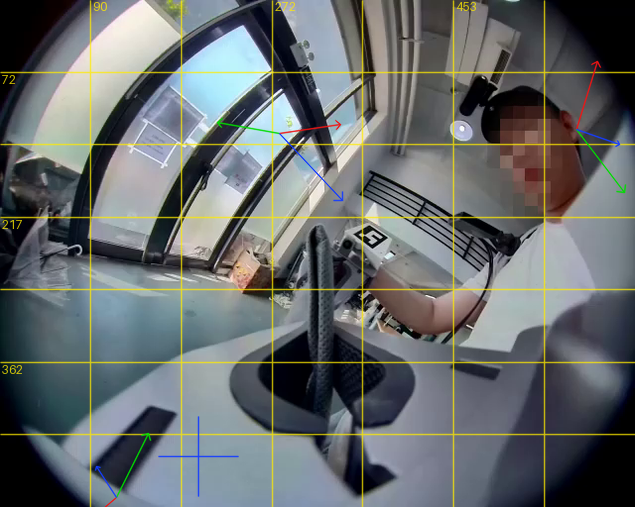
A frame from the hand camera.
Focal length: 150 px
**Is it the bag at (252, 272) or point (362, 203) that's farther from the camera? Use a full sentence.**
Between the bag at (252, 272) and point (362, 203), the object deeper in the scene is point (362, 203).

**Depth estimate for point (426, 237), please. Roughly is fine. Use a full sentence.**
Along the camera's viewing axis, point (426, 237) is 11 feet out.

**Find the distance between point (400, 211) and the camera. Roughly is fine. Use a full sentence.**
The estimated depth of point (400, 211) from the camera is 11 feet.

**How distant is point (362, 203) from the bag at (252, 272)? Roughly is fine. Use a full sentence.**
The distance separating the bag at (252, 272) and point (362, 203) is roughly 10 feet.

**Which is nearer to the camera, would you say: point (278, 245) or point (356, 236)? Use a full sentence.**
Depth-wise, of point (278, 245) and point (356, 236), the nearer is point (356, 236).

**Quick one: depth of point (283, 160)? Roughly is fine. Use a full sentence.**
From where the picture was taken, point (283, 160) is about 5 feet away.

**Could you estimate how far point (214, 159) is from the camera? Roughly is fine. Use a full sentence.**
The z-distance from the camera to point (214, 159) is 3 feet.

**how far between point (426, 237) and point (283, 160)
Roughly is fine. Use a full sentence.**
Point (283, 160) lies at a distance from point (426, 237) of about 12 feet.

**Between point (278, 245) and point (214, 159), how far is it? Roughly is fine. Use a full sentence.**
In the real scene, point (214, 159) and point (278, 245) are separated by 6 feet, point to point.

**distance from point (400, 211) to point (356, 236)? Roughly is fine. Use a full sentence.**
The Euclidean distance from point (400, 211) to point (356, 236) measures 13 feet.

